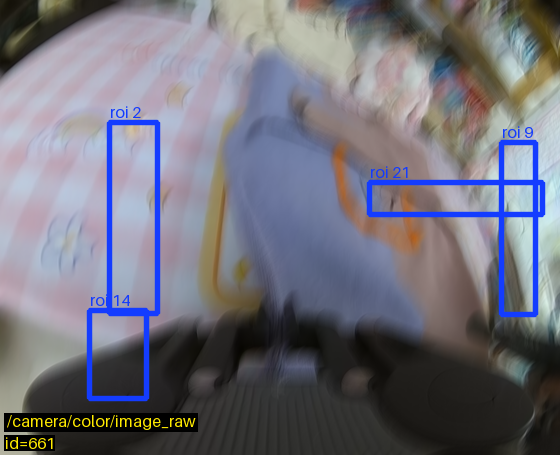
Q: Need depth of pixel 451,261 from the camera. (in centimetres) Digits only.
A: 30.0
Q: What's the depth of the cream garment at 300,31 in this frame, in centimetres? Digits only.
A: 40.8
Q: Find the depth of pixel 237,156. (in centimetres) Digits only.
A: 22.2
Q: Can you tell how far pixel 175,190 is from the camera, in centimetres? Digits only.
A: 18.9
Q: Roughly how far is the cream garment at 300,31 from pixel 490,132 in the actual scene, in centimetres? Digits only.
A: 70.8
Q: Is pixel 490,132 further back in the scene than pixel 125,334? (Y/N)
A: Y.
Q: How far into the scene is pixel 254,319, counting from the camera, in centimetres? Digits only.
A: 10.6
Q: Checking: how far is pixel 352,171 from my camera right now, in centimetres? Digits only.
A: 29.7
